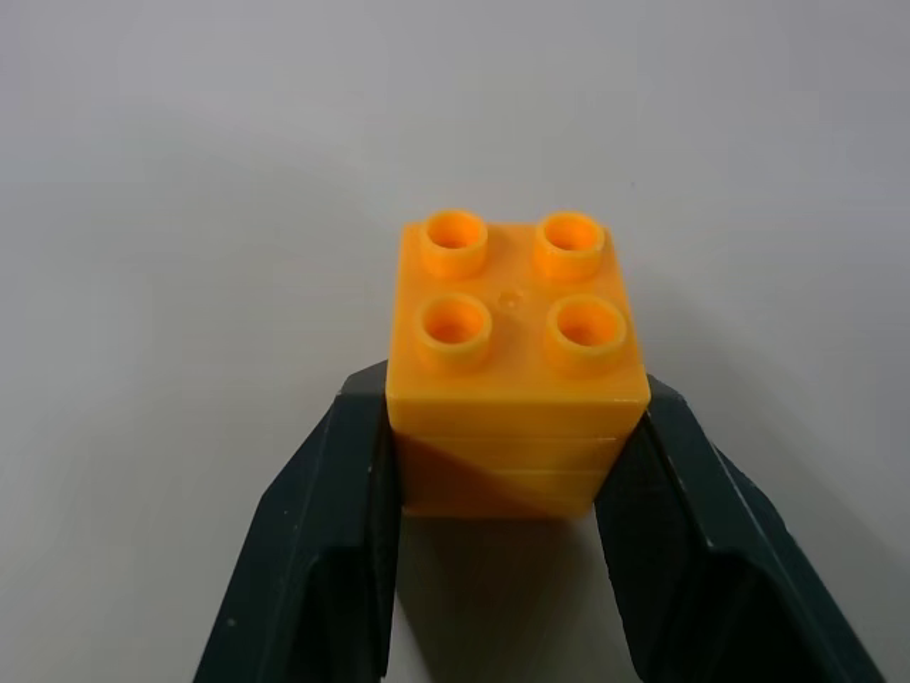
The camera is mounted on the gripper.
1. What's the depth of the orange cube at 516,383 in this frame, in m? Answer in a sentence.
The depth of the orange cube at 516,383 is 0.069 metres.
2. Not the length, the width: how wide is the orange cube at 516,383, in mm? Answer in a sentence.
Edge to edge, the orange cube at 516,383 spans 32 millimetres.
